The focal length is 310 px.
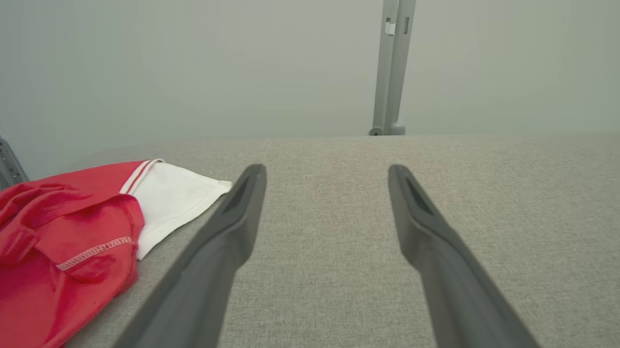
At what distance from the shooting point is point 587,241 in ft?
0.909

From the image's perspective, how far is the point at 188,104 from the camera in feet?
2.442

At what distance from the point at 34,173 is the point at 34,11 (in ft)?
1.470

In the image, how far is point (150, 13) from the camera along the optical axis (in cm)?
63.0

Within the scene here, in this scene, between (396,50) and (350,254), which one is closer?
(350,254)

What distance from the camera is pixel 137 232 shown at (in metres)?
0.287

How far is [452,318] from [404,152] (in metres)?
0.380

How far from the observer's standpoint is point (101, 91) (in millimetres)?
722

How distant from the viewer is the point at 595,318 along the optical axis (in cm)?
22.0

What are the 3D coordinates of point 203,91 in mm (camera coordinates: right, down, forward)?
(-254, -199, 729)

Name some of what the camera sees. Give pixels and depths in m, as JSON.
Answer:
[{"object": "red shirt", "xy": [24, 255], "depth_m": 0.252}]

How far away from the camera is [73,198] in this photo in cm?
30.2

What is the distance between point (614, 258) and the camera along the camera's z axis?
0.260 meters

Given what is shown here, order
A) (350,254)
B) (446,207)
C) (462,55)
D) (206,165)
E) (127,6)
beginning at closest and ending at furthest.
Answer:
1. (350,254)
2. (446,207)
3. (206,165)
4. (127,6)
5. (462,55)

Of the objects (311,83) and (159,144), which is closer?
(159,144)

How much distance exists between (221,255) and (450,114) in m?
0.828

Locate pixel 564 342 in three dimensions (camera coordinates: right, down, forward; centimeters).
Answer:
(17.9, 11.9, 20.8)

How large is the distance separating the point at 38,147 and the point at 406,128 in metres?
0.982
